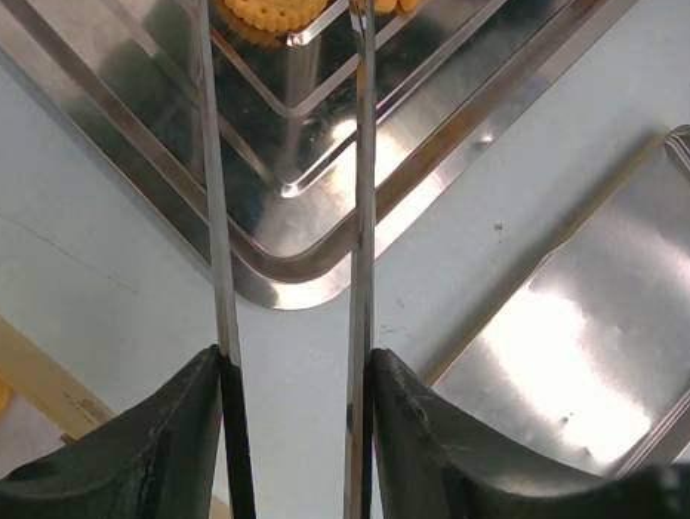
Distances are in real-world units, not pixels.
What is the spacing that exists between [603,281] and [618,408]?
0.064m

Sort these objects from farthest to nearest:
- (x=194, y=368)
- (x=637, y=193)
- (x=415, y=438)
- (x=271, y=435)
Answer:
(x=637, y=193) → (x=271, y=435) → (x=194, y=368) → (x=415, y=438)

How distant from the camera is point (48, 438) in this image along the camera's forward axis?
198 mm

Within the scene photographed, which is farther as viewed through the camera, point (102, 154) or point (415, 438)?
point (102, 154)

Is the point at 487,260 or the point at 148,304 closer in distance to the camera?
the point at 148,304

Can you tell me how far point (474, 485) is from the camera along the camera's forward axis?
0.208ft

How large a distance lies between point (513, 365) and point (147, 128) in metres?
0.192

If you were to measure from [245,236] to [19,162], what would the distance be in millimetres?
91

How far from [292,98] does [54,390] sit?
0.483 feet

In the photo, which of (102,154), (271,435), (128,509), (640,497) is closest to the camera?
(640,497)

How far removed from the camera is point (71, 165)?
0.725 ft

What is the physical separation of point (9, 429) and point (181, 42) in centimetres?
16.4

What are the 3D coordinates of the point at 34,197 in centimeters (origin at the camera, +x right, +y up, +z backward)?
(-12.0, 2.4, -21.7)

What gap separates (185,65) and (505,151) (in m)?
0.146

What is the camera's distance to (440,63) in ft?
0.864

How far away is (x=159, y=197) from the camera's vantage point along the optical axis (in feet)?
0.727

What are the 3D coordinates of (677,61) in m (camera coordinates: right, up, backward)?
(0.161, 0.096, -0.298)

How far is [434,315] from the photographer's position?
263 mm

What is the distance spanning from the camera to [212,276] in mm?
234

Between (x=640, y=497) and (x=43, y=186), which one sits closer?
(x=640, y=497)

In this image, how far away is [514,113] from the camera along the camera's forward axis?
0.265m

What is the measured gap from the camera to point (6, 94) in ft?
0.704

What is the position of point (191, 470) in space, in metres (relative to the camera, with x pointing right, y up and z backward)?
(-0.028, -0.039, -0.103)
